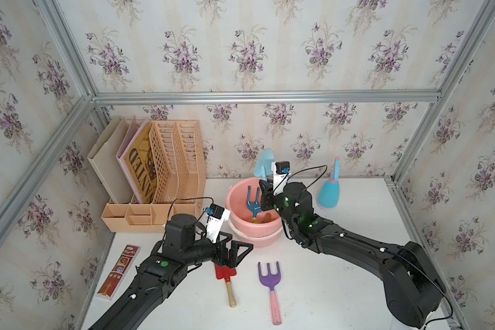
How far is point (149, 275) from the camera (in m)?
0.555
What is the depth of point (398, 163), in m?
1.221
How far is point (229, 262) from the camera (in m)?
0.685
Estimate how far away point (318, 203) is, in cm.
113.1
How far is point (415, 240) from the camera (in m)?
1.060
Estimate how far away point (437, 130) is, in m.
1.031
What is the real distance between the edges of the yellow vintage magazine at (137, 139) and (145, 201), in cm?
22.6
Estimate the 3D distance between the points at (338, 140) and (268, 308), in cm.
70.9
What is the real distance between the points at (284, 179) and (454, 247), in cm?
69.2
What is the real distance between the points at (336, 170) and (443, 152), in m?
0.391
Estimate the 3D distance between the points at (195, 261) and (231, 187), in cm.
35.4
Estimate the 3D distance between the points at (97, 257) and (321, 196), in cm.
86.5
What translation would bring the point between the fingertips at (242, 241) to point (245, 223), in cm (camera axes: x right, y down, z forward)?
0.4, -4.5, 8.8
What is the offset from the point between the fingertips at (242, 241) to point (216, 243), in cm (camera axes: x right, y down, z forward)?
-6.1, -0.6, -8.4
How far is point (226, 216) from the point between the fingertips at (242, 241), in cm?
10.5
